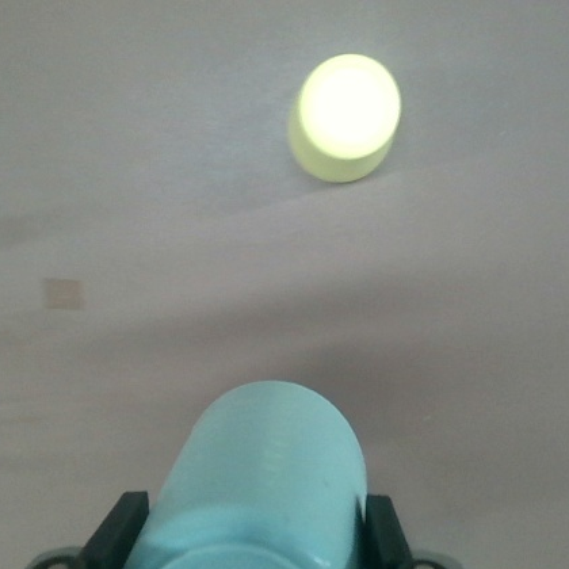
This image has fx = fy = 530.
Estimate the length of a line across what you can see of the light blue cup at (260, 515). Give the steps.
Actual size ≈ 5.7 cm
Endpoints: (149, 515), (362, 515)
Size in the image = 362 - 149 = 213 px
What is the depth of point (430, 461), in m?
0.43
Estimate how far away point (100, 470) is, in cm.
43.7
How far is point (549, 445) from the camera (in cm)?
42.6
